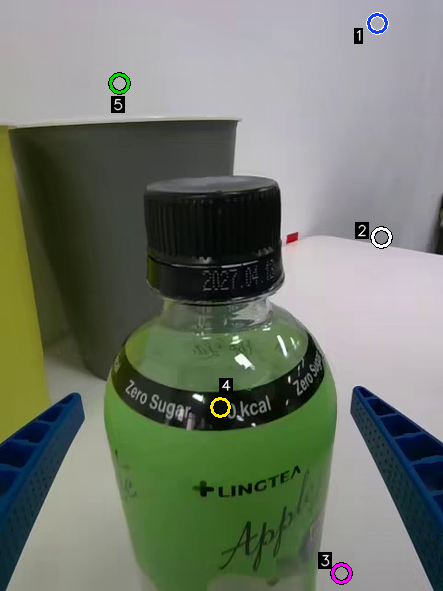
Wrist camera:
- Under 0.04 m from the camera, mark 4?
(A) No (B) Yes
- A
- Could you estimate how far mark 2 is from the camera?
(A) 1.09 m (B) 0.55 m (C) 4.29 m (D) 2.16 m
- A
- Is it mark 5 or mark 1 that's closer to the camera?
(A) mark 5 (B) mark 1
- A
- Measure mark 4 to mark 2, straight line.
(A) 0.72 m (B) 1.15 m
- B
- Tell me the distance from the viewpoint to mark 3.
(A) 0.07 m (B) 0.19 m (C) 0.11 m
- B
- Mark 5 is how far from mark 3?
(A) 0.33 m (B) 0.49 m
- B
